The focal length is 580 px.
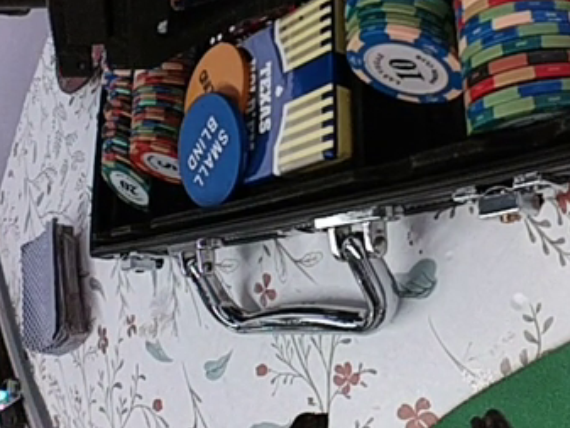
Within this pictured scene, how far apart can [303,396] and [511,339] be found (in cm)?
9.7

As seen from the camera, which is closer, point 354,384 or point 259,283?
point 354,384

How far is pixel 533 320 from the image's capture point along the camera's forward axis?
0.161m

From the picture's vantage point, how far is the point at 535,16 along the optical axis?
0.407ft

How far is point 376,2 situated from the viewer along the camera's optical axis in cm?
16.2

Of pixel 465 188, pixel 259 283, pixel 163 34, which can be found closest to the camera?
pixel 465 188

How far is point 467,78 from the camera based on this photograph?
139mm

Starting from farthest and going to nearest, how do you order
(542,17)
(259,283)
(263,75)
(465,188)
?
(259,283)
(263,75)
(465,188)
(542,17)

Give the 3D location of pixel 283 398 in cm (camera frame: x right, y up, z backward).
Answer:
(-0.3, -7.9, -24.0)

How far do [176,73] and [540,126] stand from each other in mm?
190

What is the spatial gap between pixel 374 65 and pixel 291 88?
0.041m

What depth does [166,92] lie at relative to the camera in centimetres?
26.7

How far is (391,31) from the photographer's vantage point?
158 mm

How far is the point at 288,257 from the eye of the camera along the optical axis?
0.245 m

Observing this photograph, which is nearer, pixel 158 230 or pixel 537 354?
pixel 537 354

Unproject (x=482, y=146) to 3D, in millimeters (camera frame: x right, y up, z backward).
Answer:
(49, 17, -137)

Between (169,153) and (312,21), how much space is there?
9.9 centimetres

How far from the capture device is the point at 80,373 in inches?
16.02

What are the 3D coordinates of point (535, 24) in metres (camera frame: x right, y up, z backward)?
(0.060, 0.045, -0.124)

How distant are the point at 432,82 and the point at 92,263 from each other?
0.302 m

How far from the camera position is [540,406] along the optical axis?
0.154 meters

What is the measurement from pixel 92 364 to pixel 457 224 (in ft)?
0.992

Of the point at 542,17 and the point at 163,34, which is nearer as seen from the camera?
the point at 542,17
